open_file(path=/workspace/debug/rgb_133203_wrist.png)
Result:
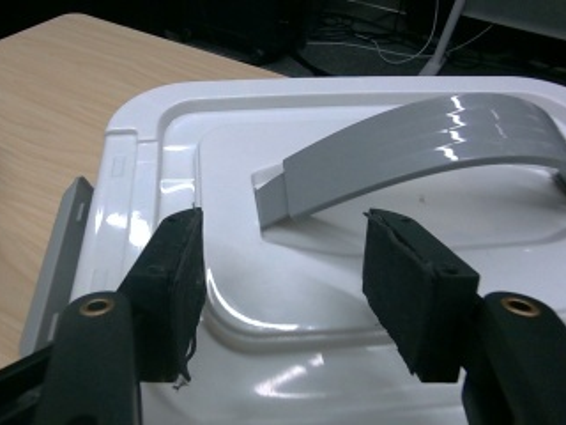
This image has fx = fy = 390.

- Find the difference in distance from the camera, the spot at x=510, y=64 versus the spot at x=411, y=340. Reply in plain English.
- Taking the spot at x=411, y=340 as the reference, the spot at x=510, y=64 is farther away by 1.899 m.
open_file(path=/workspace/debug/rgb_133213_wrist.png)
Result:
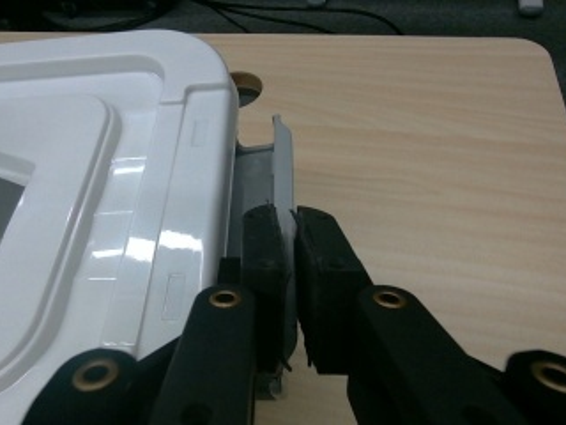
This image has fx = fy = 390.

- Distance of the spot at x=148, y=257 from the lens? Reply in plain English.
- From the viewpoint of this photo, the spot at x=148, y=257 is 0.100 m away.
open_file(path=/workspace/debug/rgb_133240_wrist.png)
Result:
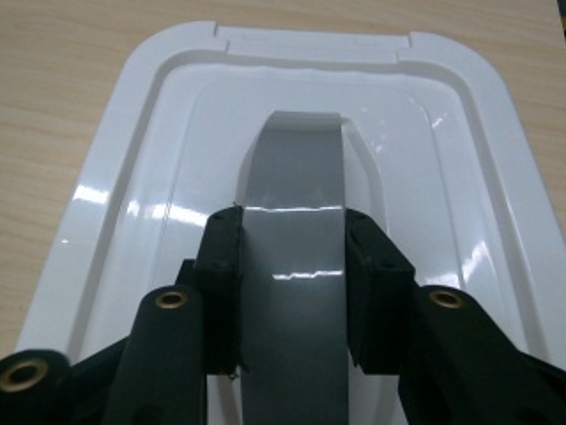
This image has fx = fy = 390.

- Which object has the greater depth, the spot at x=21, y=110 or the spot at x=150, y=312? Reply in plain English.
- Depth comparison of the spot at x=21, y=110 and the spot at x=150, y=312: the farther is the spot at x=21, y=110.
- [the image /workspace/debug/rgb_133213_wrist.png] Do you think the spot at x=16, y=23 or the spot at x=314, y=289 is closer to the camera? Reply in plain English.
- Between the spot at x=16, y=23 and the spot at x=314, y=289, the one that comes first in depth is the spot at x=314, y=289.
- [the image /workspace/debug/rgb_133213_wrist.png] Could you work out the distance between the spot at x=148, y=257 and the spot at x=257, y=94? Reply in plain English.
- Measured point to point, the spot at x=148, y=257 and the spot at x=257, y=94 are 0.279 m apart.
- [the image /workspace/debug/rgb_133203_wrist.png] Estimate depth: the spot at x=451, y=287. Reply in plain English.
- The spot at x=451, y=287 has a depth from the camera of 0.072 m.
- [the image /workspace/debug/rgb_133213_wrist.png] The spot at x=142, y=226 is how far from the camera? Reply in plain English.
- From the lens, the spot at x=142, y=226 is about 0.110 m away.
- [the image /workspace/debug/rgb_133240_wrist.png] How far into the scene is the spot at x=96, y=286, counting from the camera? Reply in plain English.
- The picture puts the spot at x=96, y=286 at a depth of 0.139 m.
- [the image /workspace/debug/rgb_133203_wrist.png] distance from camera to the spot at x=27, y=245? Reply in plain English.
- The camera depth at the spot at x=27, y=245 is 0.266 m.
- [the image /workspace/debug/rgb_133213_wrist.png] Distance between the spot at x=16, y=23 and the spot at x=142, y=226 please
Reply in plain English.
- Measured point to point, the spot at x=16, y=23 and the spot at x=142, y=226 are 1.760 m apart.
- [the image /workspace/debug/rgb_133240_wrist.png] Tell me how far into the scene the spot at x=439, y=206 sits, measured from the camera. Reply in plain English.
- The depth of the spot at x=439, y=206 is 0.156 m.
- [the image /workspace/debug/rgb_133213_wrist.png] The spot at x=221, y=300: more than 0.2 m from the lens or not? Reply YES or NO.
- NO
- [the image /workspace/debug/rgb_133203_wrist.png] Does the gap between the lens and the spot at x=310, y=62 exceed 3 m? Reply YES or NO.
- NO
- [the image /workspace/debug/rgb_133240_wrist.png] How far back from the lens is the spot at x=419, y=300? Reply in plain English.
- Looking through the camera, the spot at x=419, y=300 is about 0.068 m away.
